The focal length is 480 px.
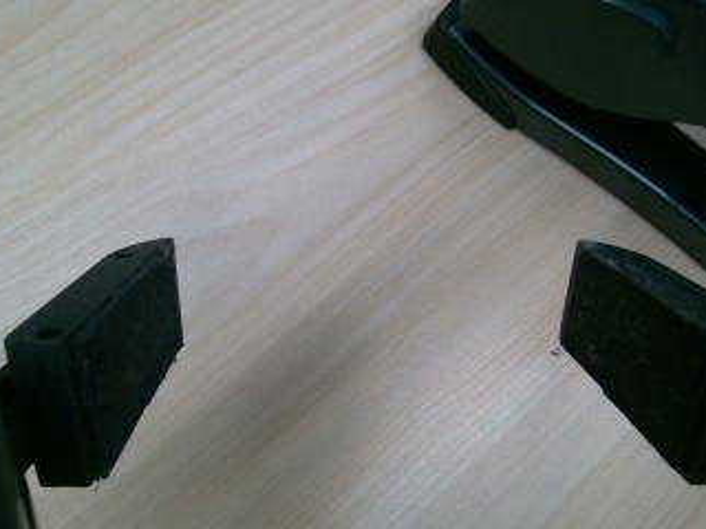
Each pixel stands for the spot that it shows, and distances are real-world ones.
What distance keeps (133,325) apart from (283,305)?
80 mm

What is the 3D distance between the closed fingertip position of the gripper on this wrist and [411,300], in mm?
58

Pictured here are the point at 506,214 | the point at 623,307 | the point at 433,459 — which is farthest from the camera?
the point at 506,214

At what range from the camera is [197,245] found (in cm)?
15.9

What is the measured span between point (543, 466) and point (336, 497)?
70mm

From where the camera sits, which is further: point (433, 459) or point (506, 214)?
point (506, 214)

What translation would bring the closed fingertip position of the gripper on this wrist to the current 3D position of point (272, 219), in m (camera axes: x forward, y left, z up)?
(0.055, 0.035, 0.018)

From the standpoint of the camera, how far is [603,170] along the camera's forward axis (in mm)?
186

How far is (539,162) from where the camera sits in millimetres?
193

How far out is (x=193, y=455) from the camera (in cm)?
14.2

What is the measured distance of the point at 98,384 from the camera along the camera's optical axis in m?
0.07

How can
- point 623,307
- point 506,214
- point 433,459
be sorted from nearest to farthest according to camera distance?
point 623,307 < point 433,459 < point 506,214

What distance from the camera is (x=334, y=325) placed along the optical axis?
6.31 inches

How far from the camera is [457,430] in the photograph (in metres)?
0.16

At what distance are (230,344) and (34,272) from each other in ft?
0.22

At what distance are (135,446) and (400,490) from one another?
82 millimetres

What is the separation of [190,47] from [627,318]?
0.565ft

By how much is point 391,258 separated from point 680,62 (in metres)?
0.10

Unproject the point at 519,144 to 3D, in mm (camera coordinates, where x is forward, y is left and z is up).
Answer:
(193, -67, 48)

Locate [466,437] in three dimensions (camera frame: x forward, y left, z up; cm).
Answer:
(15.8, -3.7, -5.7)

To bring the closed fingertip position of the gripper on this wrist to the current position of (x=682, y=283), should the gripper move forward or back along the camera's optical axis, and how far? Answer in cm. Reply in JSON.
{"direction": "back", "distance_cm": 3.1}

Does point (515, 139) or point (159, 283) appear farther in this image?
point (515, 139)

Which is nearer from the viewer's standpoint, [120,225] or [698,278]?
[120,225]

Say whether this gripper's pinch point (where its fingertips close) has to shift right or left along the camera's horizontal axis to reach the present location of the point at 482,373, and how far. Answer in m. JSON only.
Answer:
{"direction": "right", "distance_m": 0.037}

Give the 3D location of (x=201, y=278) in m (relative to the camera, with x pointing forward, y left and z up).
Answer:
(0.157, 0.050, -0.005)

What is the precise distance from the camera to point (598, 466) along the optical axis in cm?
16.3

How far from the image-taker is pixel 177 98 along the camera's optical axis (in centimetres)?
17.3
